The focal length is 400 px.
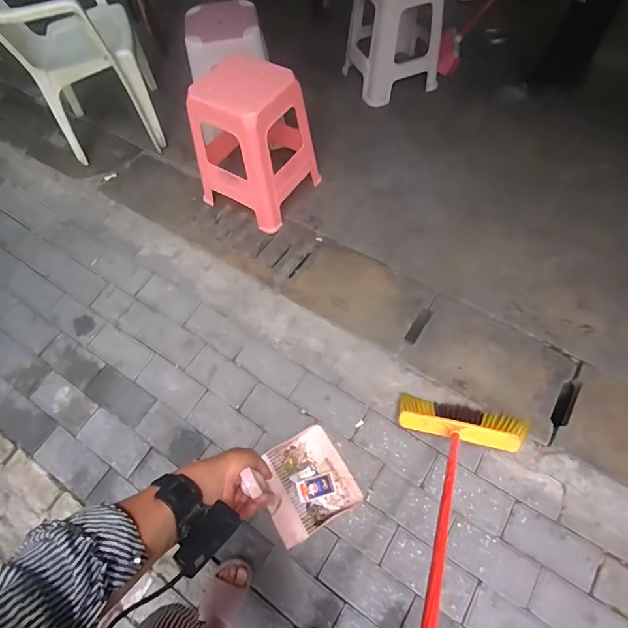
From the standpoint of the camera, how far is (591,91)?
1.853 meters

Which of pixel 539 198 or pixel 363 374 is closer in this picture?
pixel 363 374

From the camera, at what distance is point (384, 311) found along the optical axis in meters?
1.353

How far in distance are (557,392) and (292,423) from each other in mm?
838

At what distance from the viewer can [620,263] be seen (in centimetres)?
154.7

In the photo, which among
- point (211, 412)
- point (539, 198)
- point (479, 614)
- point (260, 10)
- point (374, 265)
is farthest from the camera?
point (260, 10)

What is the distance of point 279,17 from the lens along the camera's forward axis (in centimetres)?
214.4

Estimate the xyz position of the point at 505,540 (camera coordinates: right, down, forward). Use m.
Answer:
(0.531, 0.628, 1.098)

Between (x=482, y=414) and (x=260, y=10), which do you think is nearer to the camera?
(x=482, y=414)

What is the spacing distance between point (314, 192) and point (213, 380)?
87.5 cm

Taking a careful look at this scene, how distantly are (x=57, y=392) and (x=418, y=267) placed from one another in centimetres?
133.1

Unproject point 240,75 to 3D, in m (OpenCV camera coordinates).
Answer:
(-0.237, -0.769, 1.277)

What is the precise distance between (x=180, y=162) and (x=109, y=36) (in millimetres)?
498

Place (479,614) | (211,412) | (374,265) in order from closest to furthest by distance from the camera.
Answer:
1. (479,614)
2. (211,412)
3. (374,265)

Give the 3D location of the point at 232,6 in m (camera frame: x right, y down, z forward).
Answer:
(-0.302, -1.143, 1.476)

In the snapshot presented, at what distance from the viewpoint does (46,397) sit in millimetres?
1353

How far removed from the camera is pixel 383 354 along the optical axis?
130.2 centimetres

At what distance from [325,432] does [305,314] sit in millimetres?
404

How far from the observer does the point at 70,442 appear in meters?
1.302

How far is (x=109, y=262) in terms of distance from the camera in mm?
1514

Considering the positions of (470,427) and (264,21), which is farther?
(264,21)

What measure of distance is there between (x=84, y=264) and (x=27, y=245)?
0.246m

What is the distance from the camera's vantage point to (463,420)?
1.149 m
